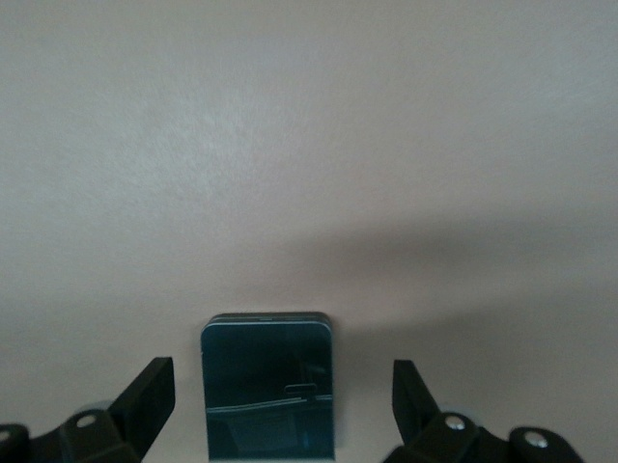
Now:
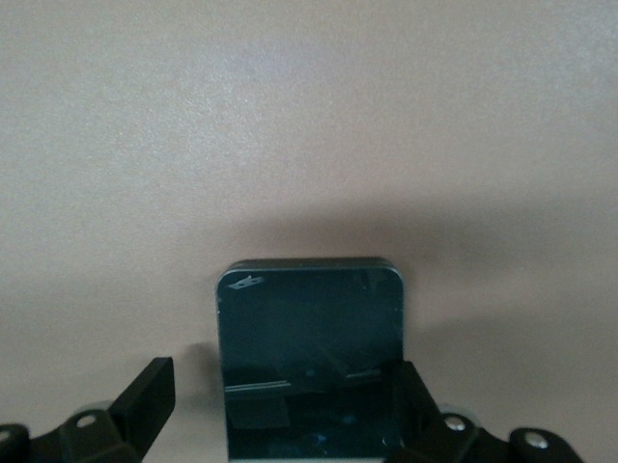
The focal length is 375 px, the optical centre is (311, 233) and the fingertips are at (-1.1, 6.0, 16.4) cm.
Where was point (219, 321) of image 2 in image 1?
[203, 359]
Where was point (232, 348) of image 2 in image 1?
[213, 380]
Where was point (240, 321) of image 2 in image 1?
[219, 360]
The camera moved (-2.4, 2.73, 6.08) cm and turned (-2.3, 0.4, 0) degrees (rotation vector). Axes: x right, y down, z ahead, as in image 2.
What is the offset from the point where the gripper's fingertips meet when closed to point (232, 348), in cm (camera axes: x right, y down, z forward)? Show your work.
Match in image 1: (213, 380)
Lens distortion: small
With the camera's turn undone = (213, 380) rotated by (2.3, -0.4, 0) degrees = (212, 363)
Shift in x = 212 - 232 = -20 px
Pixels from centre = 212 - 311 = -99 px
Depth = (focal length * move right - pixels from centre * move ahead) / shift = (375 * (-2.4) - (-99) * 6.08) / (-20) = (-900 - (-601.92)) / (-20) = -298.08 / (-20) = 14.9 cm
Right of the camera = (x - centre x) * depth / focal length = (232 - 311) * 14.9 / 375 = -3.1 cm
Down from the camera = (y - centre y) * depth / focal length = (348 - 233) * 14.9 / 375 = 4.6 cm
Offset = (right, down, depth) - fingertips = (-3.1, 4.6, 14.9) - (-1.1, 6.0, 16.4) = (-2.0, -1.4, -1.5) cm
Between the fingers? maybe
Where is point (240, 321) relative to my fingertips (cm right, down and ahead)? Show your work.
Match in image 1: (219, 360)
Lens distortion: small
With the camera's turn undone = (219, 360) rotated by (2.3, -0.4, 0) degrees = (217, 344)
Shift in x = 217 - 240 = -23 px
Pixels from centre = 217 - 311 = -94 px
Depth = (focal length * move right - pixels from centre * move ahead) / shift = (375 * (-2.4) - (-94) * 6.08) / (-23) = (-900 - (-571.52)) / (-23) = -328.48 / (-23) = 14.3 cm
Right of the camera = (x - centre x) * depth / focal length = (240 - 311) * 14.3 / 375 = -2.7 cm
Down from the camera = (y - centre y) * depth / focal length = (321 - 233) * 14.3 / 375 = 3.4 cm
Offset = (right, down, depth) - fingertips = (-2.7, 3.4, 14.3) - (-1.1, 6.0, 16.4) = (-1.6, -2.6, -2.1) cm
Between the fingers? no
